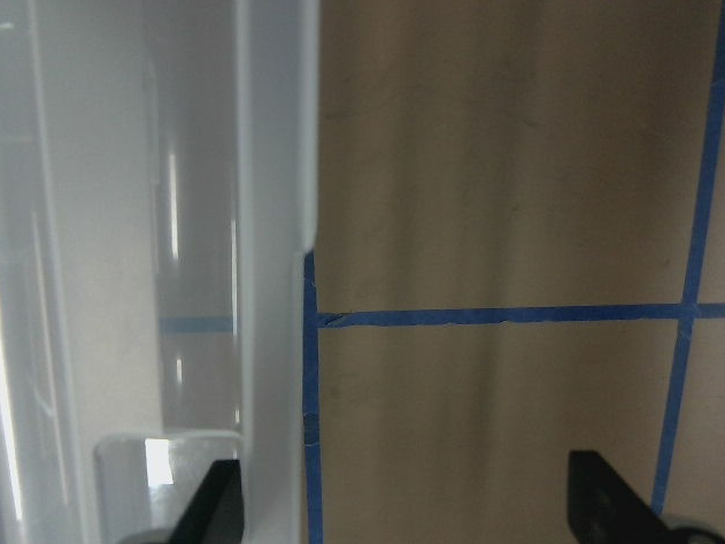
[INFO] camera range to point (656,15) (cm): 28.8
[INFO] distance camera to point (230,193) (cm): 29.9
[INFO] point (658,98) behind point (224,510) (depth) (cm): 17.2
